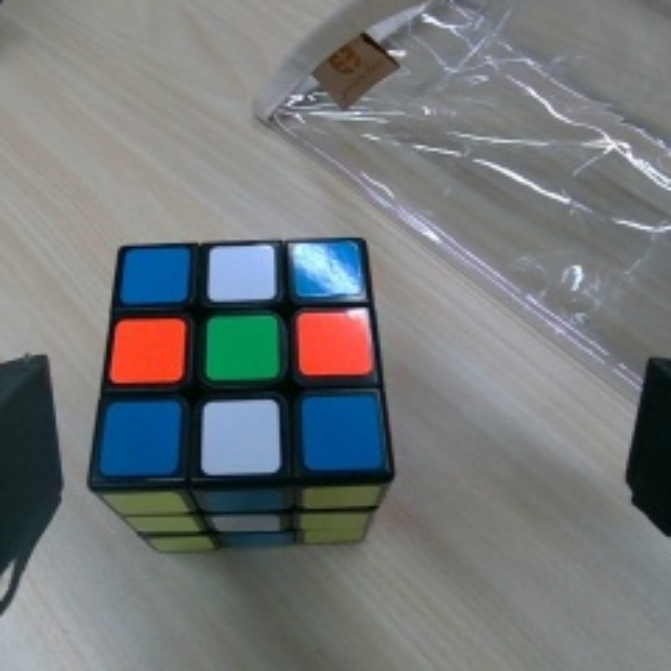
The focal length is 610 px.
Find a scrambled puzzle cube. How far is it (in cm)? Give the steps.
Location: (241, 370)
Endpoints: (101, 399), (381, 390)
Size in pixels = sqrt((381 - 101)^2 + (399 - 390)^2) = 280 px
Physical size: about 5.4 cm
Depth = focal length * physical size / size in pixels = 610 * 5.4 / 280 = 11.8 cm
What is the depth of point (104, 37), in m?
0.268
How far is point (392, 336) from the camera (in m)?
0.189
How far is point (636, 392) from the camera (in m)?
0.178
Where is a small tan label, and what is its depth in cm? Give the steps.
Location: (356, 65)
Endpoints: (338, 48), (370, 87)
Size in pixels = sqrt((370 - 338)^2 + (87 - 48)^2) = 50 px
Physical size: about 1.8 cm
Depth = focal length * physical size / size in pixels = 610 * 1.8 / 50 = 22.0 cm
